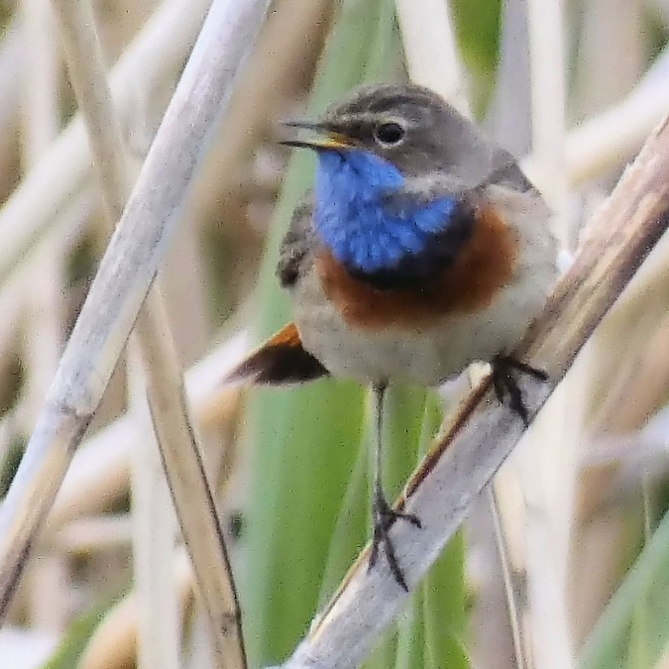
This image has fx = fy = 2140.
Operator: Estimate the camera's range to the perched bird located at (406, 260).
1. 77.5 cm
2. 47.1 cm
3. 28.6 cm
4. 17.4 cm
Robot: 2
Operator: For this photo, is the spot at pixel (586, 2) or the spot at pixel (592, 297) closer to the camera?
1. the spot at pixel (592, 297)
2. the spot at pixel (586, 2)
Robot: 1
Operator: How long would a straight line from the perched bird located at (406, 260) to the spot at pixel (586, 2) be?
1. 6.3 cm
2. 13.9 cm
Robot: 2
Operator: The spot at pixel (488, 219) is less than 20 cm from camera, true?
1. Yes
2. No
Robot: 2
Operator: How far away does the spot at pixel (414, 159) sit from the point where this was shot?
1. 48.0 cm
2. 26.1 cm
Robot: 1
